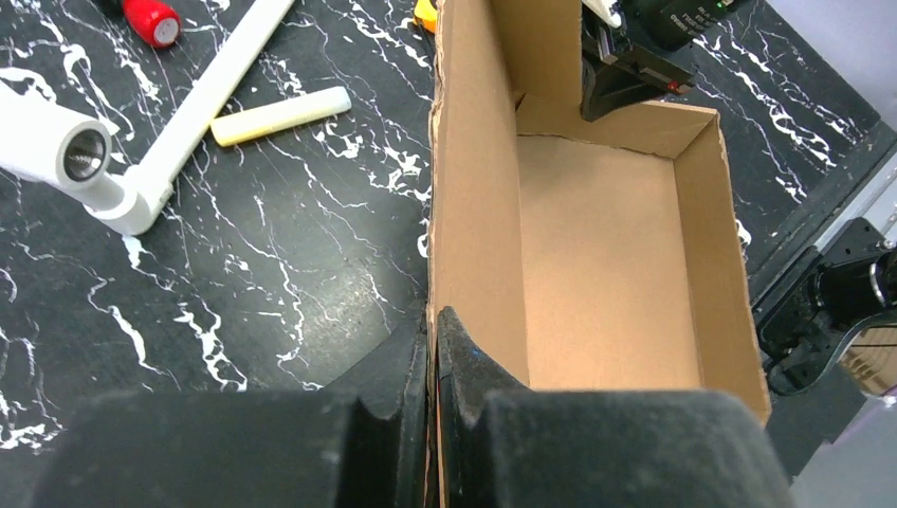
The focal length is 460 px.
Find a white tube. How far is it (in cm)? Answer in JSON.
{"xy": [251, 124], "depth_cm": 38.0}
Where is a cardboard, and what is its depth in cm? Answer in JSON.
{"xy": [587, 264], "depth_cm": 39.9}
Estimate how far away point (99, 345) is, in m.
0.33
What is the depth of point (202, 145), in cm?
38.6
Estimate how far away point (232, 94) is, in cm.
40.3
